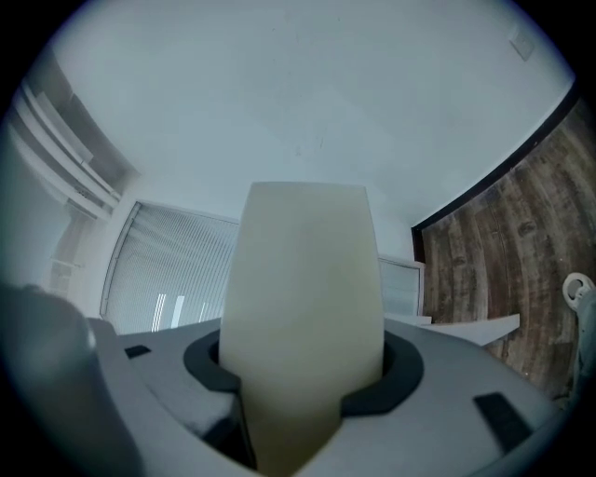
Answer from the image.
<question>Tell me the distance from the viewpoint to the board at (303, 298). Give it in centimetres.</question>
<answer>Roughly 7.1 centimetres.</answer>
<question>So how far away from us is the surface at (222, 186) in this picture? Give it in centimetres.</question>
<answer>Its depth is about 73.4 centimetres.</answer>
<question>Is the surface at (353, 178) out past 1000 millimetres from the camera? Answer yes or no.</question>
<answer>No</answer>
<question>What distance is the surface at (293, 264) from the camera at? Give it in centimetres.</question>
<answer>The camera is 7.7 centimetres from the surface at (293, 264).</answer>
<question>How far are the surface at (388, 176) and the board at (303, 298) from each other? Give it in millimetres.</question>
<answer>I'd say 757 millimetres.</answer>
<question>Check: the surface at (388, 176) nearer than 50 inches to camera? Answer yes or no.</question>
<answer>Yes</answer>
